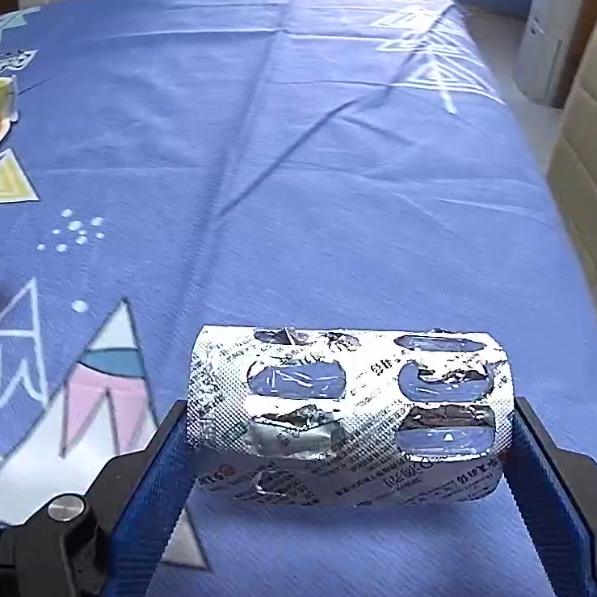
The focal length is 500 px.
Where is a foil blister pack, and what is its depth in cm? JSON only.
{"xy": [294, 416], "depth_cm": 10.2}
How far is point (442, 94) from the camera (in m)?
0.318
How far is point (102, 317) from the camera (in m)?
0.188
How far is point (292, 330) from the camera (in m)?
0.115
